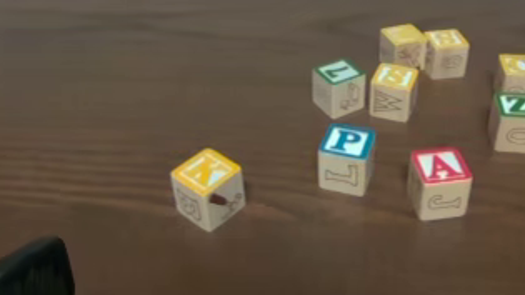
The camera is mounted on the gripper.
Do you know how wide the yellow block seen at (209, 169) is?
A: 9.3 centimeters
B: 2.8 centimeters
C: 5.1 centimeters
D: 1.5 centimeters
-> B
